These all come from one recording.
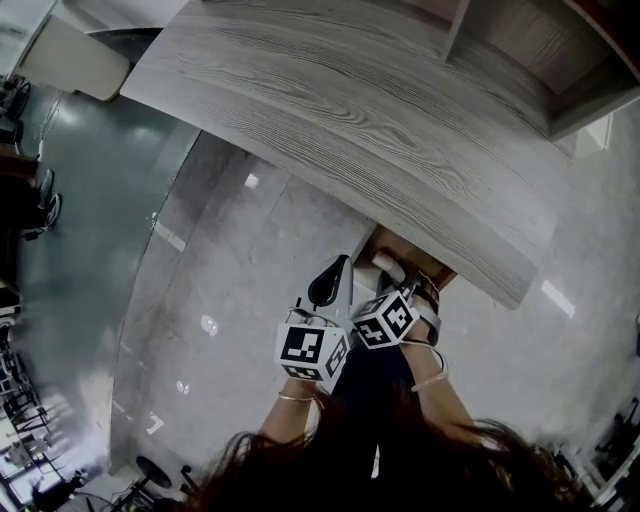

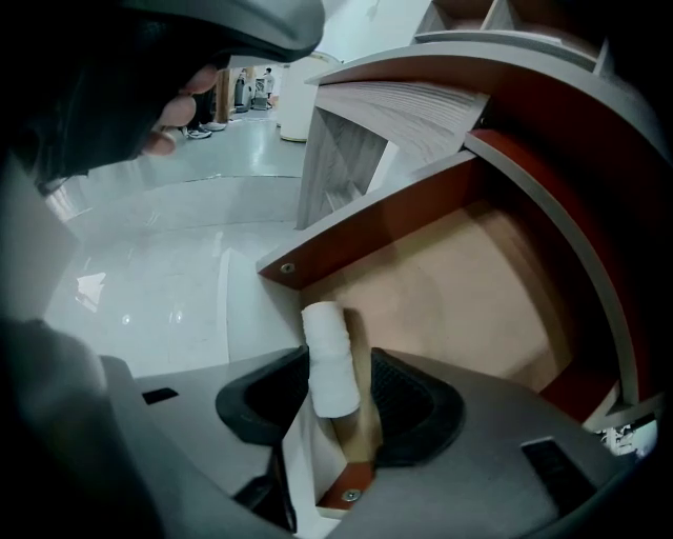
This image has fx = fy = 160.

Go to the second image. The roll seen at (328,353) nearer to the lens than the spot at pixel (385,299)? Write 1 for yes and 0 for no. 1
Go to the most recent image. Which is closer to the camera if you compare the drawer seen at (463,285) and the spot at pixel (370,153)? The drawer seen at (463,285) is the nearer one.
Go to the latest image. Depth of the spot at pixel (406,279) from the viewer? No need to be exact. Somewhere near 5 in.
